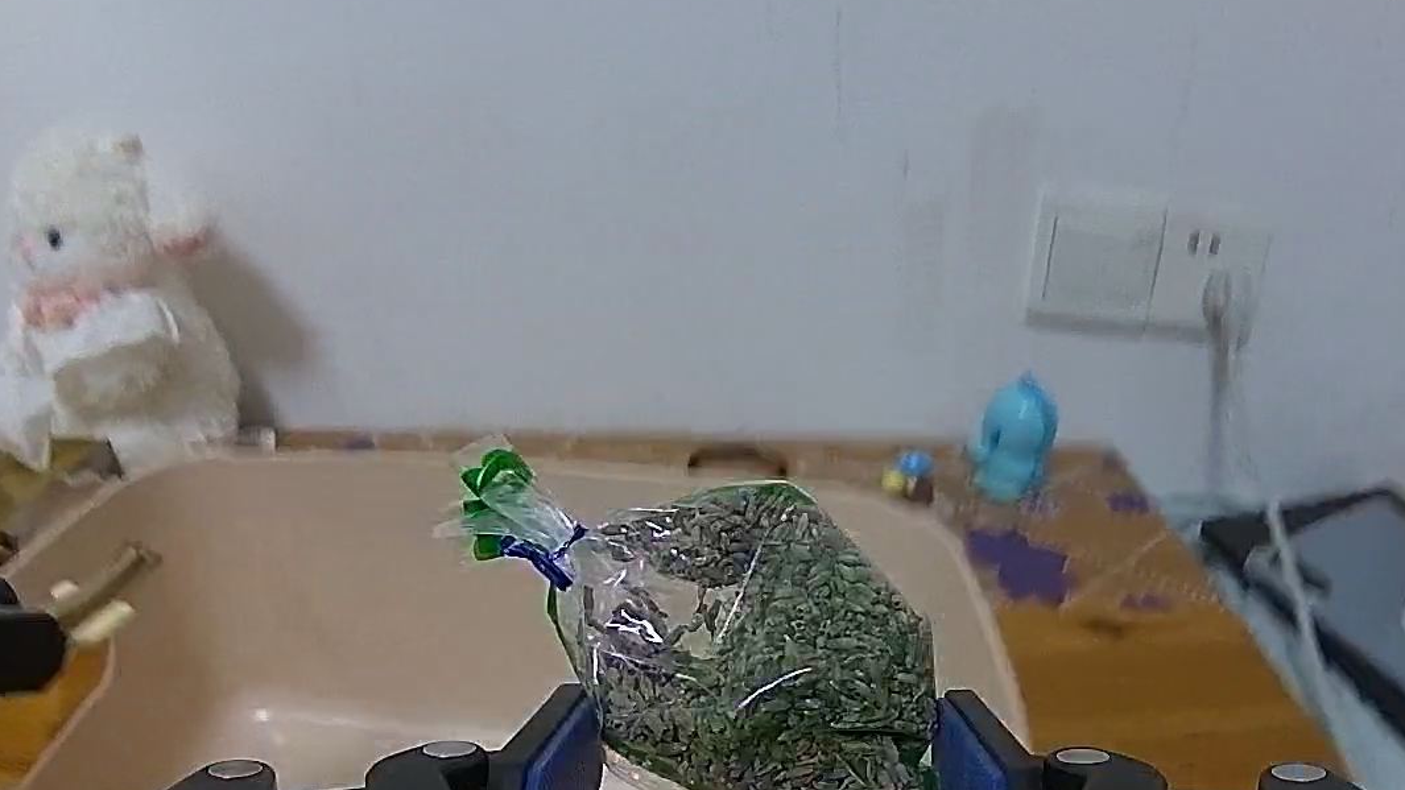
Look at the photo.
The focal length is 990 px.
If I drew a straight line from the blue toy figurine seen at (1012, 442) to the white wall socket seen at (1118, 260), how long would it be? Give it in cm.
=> Around 15.5 centimeters.
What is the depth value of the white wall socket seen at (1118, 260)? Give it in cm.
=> I'd say 61.4 centimeters.
